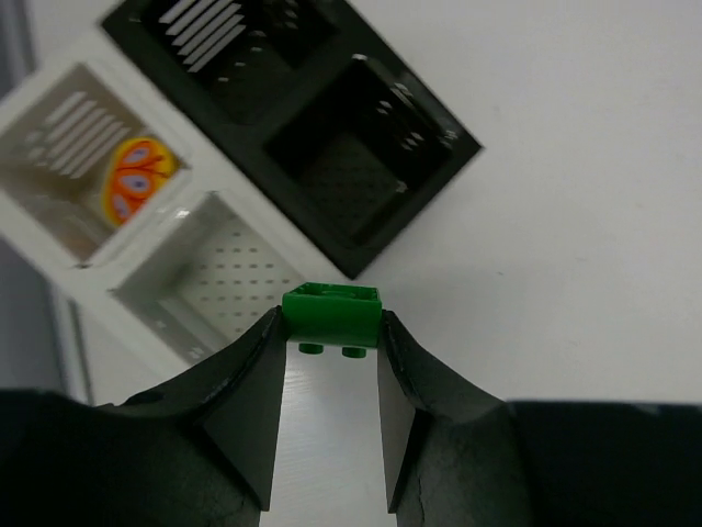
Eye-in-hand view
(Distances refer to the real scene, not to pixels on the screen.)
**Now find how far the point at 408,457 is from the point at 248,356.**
roughly 4.5 cm

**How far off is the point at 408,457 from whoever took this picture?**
roughly 7.2 cm

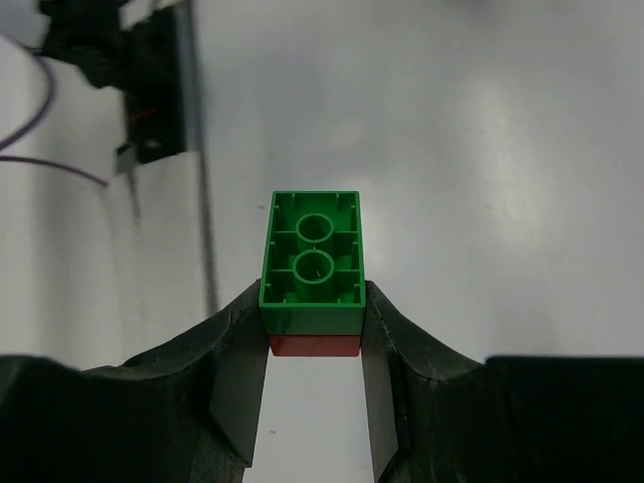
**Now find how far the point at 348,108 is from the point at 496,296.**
roughly 22.5 cm

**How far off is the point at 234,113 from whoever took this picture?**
roughly 44.7 cm

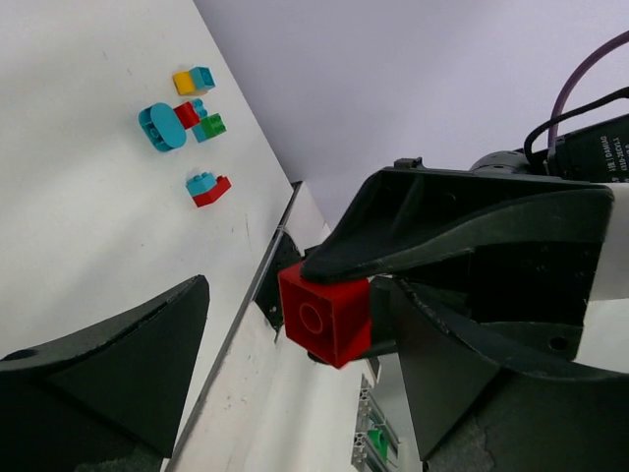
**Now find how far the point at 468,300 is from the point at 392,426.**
roughly 110.3 cm

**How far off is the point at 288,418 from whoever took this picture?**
roughly 70.8 cm

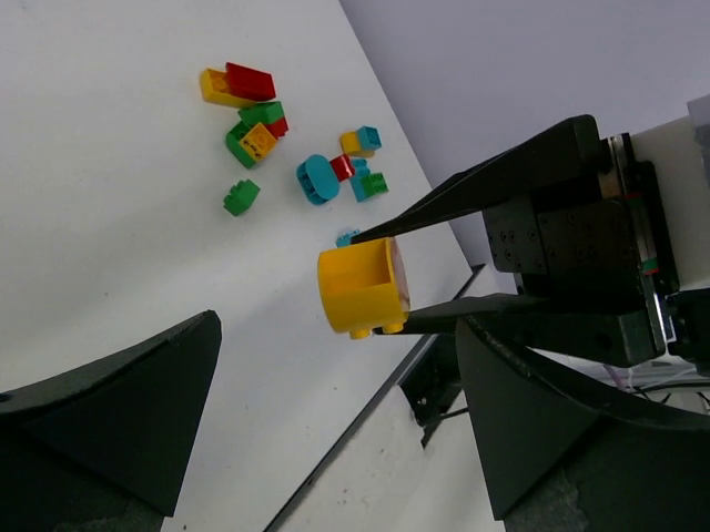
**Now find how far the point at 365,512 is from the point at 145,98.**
roughly 54.2 cm

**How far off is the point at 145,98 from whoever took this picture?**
roughly 46.3 cm

